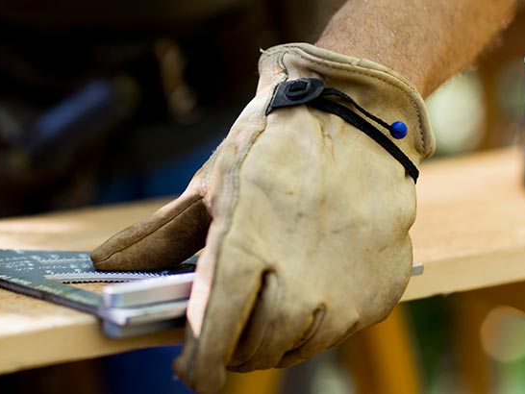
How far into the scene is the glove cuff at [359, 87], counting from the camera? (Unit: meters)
0.908 meters
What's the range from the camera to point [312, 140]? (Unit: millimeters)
871 millimeters
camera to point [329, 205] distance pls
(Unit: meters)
0.860 meters
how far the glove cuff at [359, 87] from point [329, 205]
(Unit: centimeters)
8.6 centimeters
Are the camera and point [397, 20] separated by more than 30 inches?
yes
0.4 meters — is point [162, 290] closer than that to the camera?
no
